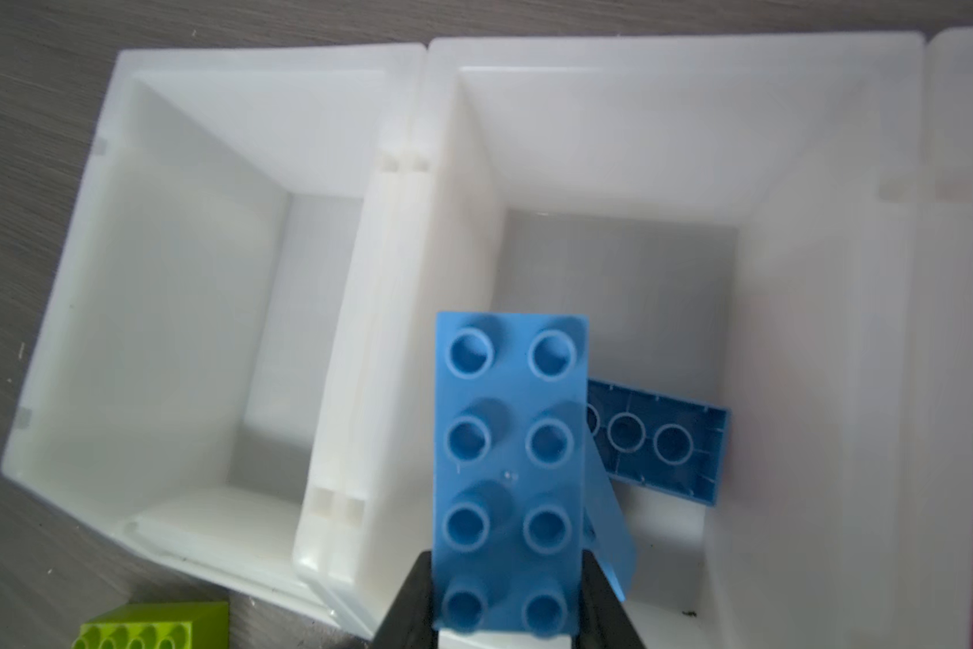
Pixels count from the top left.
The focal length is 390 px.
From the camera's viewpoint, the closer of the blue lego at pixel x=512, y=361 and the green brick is the blue lego.
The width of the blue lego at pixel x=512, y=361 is thirty-one millimetres.
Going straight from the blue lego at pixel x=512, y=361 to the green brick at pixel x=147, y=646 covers two hundred seventeen millimetres.
